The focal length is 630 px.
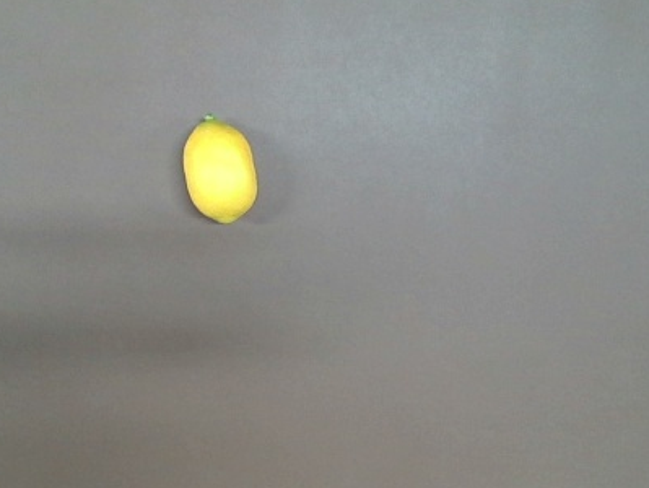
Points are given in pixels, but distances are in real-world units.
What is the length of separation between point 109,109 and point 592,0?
0.432 m

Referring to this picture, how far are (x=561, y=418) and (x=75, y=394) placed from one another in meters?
0.484

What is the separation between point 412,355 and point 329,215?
159 mm

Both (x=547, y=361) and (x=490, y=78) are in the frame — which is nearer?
(x=490, y=78)

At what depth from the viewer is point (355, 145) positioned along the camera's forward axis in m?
0.578

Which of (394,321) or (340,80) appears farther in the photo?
(394,321)

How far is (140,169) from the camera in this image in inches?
22.32

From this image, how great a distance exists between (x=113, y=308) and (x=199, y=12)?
0.912 feet

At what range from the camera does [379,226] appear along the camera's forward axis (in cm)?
59.0

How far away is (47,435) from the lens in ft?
1.959

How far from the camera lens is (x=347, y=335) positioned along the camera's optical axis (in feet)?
1.982

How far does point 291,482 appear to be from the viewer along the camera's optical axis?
2.044 feet

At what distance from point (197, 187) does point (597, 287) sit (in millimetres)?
387

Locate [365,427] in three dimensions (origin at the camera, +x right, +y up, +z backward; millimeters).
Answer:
(40, -183, -620)

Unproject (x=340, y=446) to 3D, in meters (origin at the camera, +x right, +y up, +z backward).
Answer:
(0.016, -0.203, -0.621)

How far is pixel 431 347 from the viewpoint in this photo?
61.2 centimetres

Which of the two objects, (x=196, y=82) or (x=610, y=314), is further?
(x=610, y=314)

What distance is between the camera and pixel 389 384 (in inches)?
24.19

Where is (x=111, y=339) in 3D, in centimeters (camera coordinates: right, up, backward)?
(-20.5, -9.1, -58.8)

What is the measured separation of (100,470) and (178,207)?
0.280 meters

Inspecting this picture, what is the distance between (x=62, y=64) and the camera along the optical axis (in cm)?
54.8
